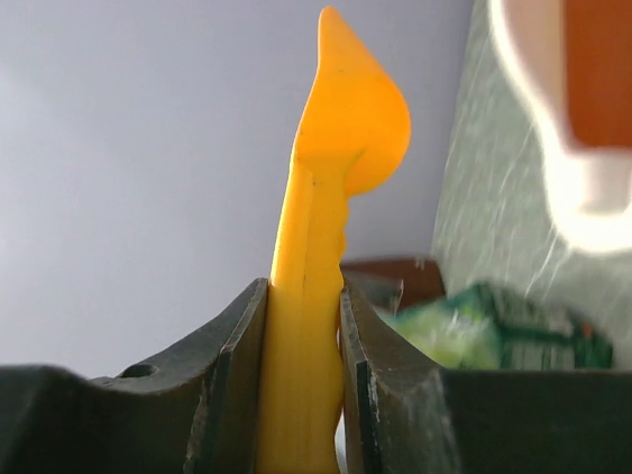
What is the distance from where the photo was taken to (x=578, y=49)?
27.9 cm

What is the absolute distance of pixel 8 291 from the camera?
2.719ft

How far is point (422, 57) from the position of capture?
2.669ft

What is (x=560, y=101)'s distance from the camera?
262mm

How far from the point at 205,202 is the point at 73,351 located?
1.278 feet

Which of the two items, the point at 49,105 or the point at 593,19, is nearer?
the point at 593,19

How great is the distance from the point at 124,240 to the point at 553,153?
757 mm

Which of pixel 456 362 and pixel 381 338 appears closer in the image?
pixel 381 338

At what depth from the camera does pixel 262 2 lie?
0.781 meters

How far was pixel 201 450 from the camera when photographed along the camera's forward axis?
0.062 meters

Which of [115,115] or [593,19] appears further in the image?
[115,115]

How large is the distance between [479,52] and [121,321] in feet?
2.647

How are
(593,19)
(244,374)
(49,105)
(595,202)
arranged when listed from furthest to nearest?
(49,105), (593,19), (595,202), (244,374)

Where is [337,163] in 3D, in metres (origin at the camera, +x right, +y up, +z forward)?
(0.008, 0.028, 0.167)

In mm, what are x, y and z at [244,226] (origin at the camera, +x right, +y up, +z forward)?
(-135, 20, 835)

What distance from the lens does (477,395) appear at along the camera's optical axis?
32mm

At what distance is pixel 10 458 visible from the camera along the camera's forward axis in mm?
30

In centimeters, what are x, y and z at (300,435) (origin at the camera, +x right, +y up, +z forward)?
(-0.4, -4.9, 10.9)

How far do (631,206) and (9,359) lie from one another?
3.319 ft

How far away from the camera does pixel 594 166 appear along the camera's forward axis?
0.231 meters

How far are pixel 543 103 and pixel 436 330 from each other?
0.634ft

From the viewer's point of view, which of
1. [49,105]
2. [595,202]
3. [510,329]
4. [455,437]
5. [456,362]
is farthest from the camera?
[49,105]

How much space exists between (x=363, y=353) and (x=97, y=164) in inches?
33.02
